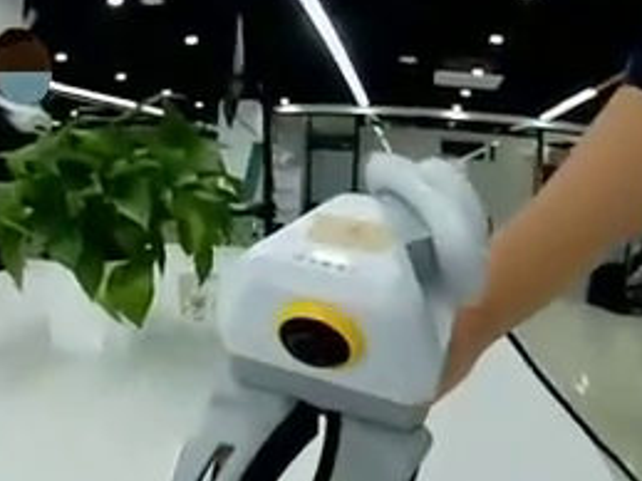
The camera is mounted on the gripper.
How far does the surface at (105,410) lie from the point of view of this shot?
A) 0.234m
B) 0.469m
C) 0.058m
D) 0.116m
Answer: B)
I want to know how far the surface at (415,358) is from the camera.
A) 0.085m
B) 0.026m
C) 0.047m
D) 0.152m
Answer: D)
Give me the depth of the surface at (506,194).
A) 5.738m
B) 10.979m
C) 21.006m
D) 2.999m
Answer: A)
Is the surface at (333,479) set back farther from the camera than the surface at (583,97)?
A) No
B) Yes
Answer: A)
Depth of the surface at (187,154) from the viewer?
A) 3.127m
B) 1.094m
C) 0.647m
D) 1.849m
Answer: C)
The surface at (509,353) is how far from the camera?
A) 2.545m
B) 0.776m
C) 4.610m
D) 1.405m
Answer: B)
